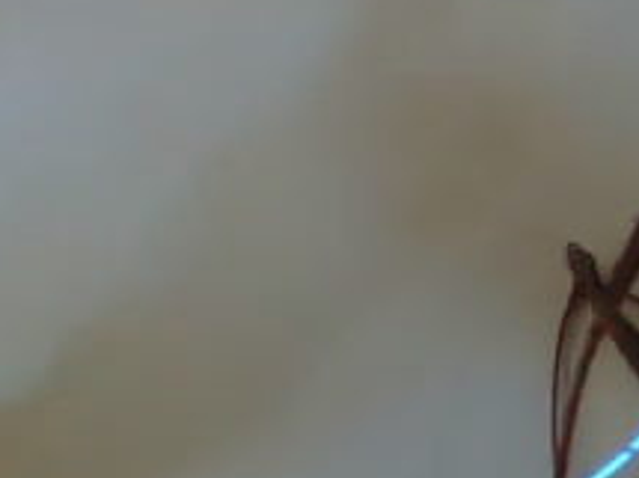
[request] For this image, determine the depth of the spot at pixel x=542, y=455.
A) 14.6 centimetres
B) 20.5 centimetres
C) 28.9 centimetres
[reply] C
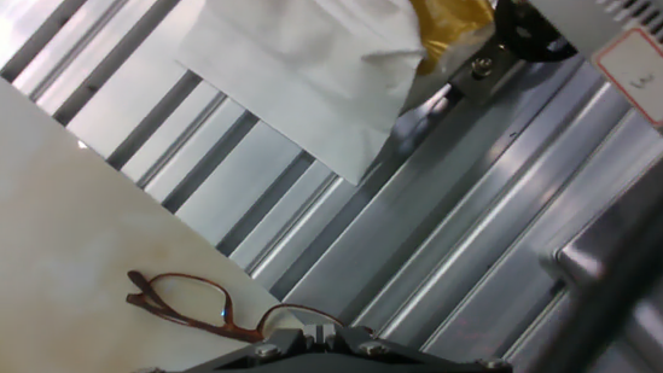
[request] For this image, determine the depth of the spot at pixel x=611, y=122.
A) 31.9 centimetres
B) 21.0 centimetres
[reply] A
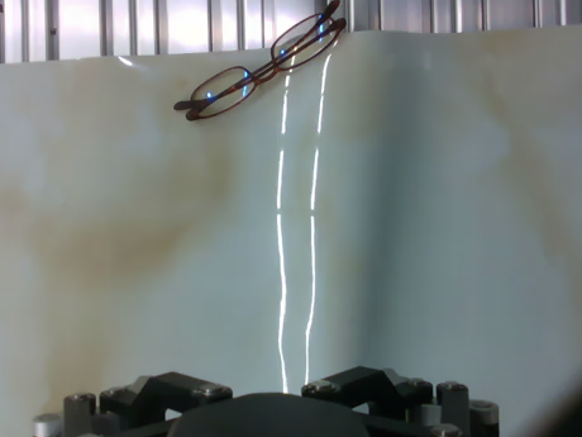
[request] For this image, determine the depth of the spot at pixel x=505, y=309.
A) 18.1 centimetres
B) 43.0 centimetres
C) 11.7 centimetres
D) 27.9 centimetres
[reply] B
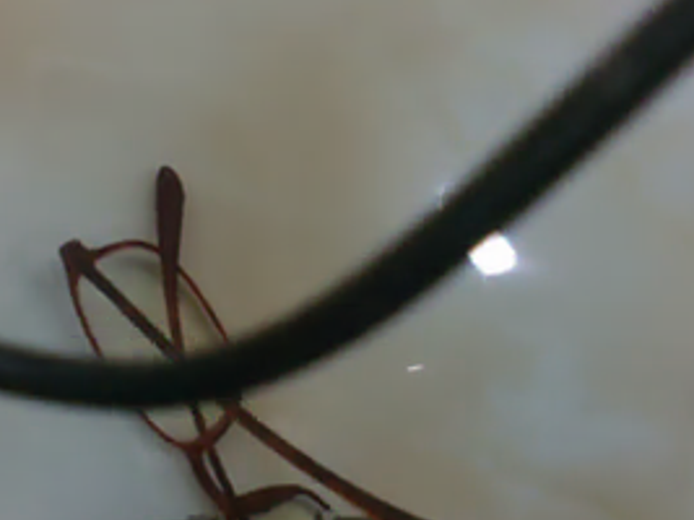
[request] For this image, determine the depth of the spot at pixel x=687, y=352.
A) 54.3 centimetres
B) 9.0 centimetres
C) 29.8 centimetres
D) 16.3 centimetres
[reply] C
